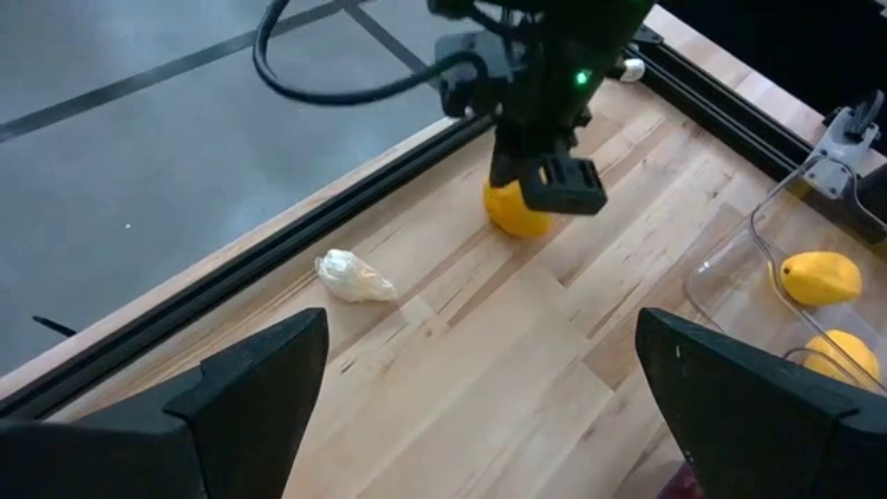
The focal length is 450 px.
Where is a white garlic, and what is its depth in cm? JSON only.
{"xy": [356, 279], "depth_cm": 36.3}
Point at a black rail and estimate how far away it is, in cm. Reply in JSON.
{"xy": [352, 201], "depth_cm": 41.8}
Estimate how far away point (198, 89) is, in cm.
160.7
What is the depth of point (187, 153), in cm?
146.9
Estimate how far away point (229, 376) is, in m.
0.070
